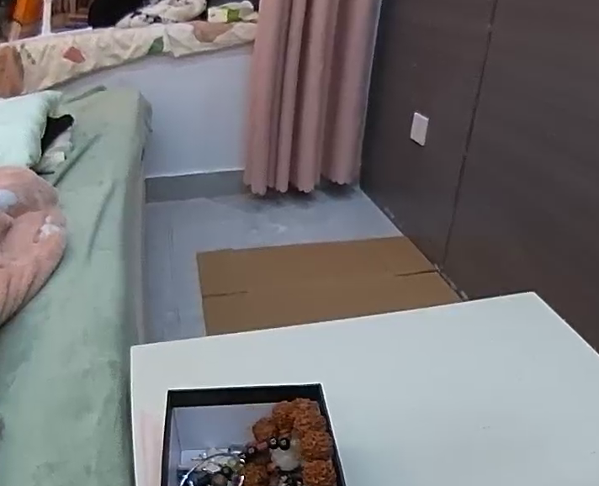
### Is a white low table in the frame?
Yes.

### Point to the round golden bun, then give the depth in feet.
The camera can't see the round golden bun from here.

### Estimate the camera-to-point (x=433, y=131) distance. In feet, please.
Looks like 4.8 ft.

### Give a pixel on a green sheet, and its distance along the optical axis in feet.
(x=82, y=371), 1.4 ft

